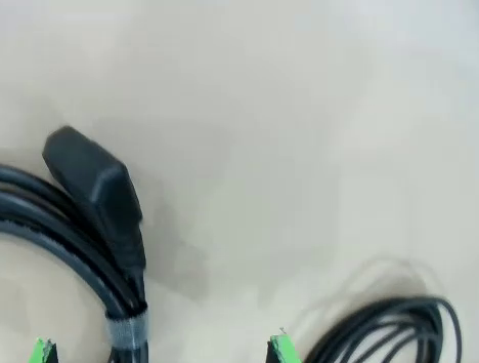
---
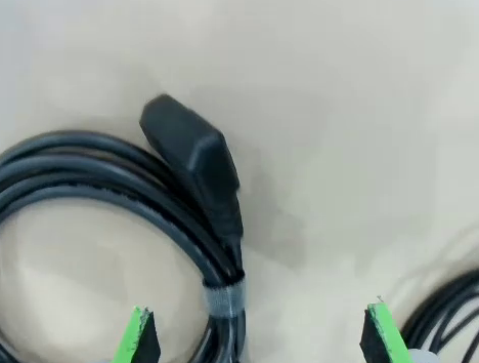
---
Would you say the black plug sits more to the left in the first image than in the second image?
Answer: Yes.
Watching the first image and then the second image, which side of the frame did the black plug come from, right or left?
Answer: Left.
